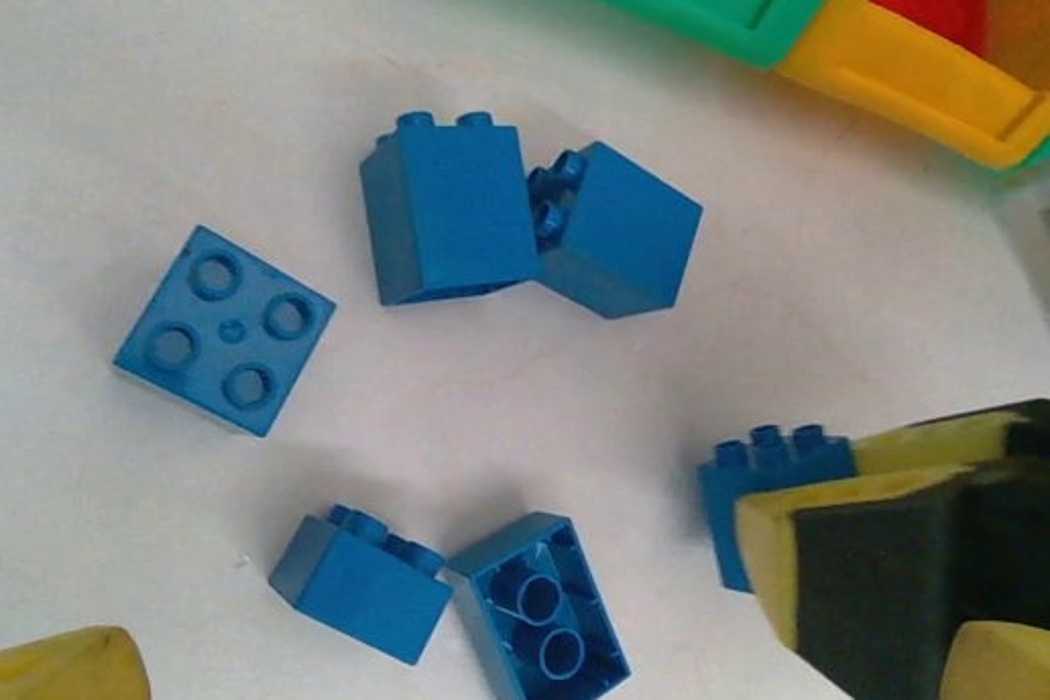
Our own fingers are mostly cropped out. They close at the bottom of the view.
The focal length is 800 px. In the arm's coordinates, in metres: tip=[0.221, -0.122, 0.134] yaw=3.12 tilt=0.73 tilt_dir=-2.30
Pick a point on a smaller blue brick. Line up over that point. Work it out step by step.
Smaller blue brick: pixel (359, 578)
Where the gripper would land: (331, 566)
Offset right in the picture ≈ 0.006 m
Offset up in the picture ≈ -0.003 m
Picture right, in the arm's axes = (cos(yaw), sin(yaw)) = (cos(3.12), sin(3.12)) = (-1.000, 0.022)
Picture up, in the arm's axes = (-sin(yaw), cos(yaw)) = (-0.022, -1.000)
Move = offset right * picture right + offset up * picture up = 0.006 * (-1.000, 0.022) + (-0.003) * (-0.022, -1.000) = (-0.006, 0.003) m
New position = tip + move = (0.221, -0.122) + (-0.006, 0.003) = (0.215, -0.119) m
Length of the move = sqrt((-0.006)^2 + 0.003^2) = 0.007 m
Lined up already (within 0.02 m)? 0.007 < 0.02, so yes
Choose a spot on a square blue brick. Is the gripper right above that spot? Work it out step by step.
Square blue brick: pixel (450, 216)
Where the gripper would land: (331, 566)
Offset right in the picture ≈ 0.026 m
Offset up in the picture ≈ 0.079 m
Picture right, in the arm's axes = (cos(yaw), sin(yaw)) = (cos(3.12), sin(3.12)) = (-1.000, 0.022)
Picture up, in the arm's axes = (-sin(yaw), cos(yaw)) = (-0.022, -1.000)
Move = offset right * picture right + offset up * picture up = 0.026 * (-1.000, 0.022) + 0.079 * (-0.022, -1.000) = (-0.028, -0.078) m
New position = tip + move = (0.221, -0.122) + (-0.028, -0.078) = (0.193, -0.200) m
Length of the move = sqrt((-0.028)^2 + (-0.078)^2) = 0.083 m
Lined up (within 0.02 m)? 0.083 >= 0.02, so no
